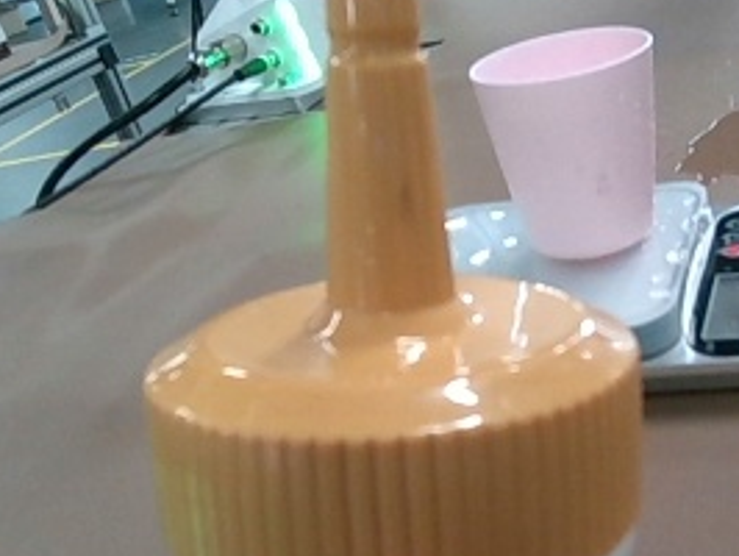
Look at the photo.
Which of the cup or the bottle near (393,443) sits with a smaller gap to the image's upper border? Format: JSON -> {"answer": "the cup"}
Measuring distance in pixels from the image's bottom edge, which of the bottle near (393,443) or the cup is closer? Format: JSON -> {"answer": "the bottle"}
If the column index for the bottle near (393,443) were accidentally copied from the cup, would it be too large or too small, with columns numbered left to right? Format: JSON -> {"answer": "too large"}
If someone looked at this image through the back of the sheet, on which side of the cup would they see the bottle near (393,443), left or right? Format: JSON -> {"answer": "right"}
